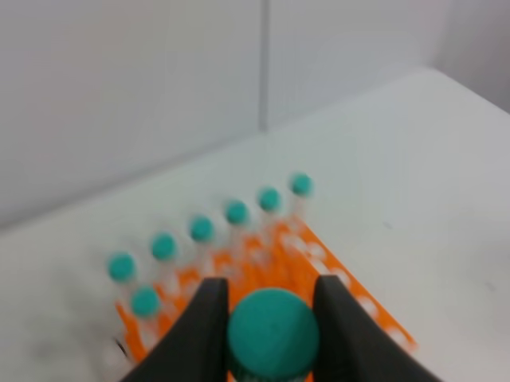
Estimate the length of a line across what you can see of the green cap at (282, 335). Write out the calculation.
True span ≈ 2.0 cm
Endpoints: (227, 335), (319, 335)
Span in pixels = 319 - 227 = 92 px
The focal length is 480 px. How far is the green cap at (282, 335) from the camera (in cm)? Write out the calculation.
Distance = focal length * true span / span in pixels = 480 * 2.0 / 92 = 10.4 cm
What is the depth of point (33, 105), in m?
0.456
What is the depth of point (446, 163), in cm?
67.9
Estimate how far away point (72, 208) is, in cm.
56.2
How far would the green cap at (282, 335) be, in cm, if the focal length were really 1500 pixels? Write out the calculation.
Distance = focal length * true span / span in pixels = 1500 * 2.0 / 92 = 32.6 cm
